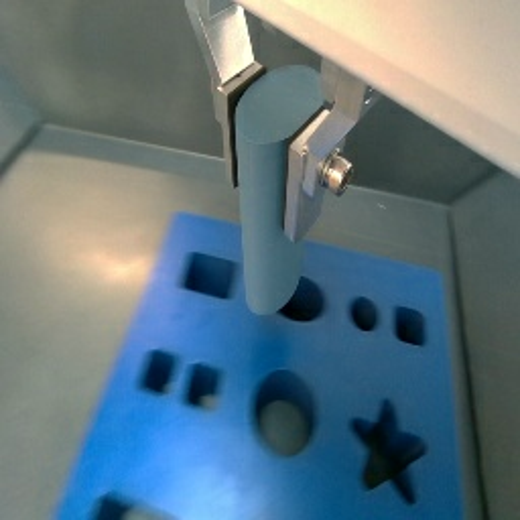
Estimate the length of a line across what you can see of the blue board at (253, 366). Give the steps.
Actual size ≈ 23.6 cm
Edge pixels: (114, 366), (449, 366)
Apparent size = 449 - 114 = 335 px
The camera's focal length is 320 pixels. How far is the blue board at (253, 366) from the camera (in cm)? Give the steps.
Distance from the camera = focal length * actual size / apparent size = 320 * 23.6 / 335 = 22.5 cm
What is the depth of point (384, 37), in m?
0.066
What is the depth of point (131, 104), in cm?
39.2
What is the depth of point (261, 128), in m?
0.116
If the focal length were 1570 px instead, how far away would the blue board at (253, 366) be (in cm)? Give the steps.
Distance from the camera = focal length * actual size / apparent size = 1570 * 23.6 / 335 = 110.6 cm
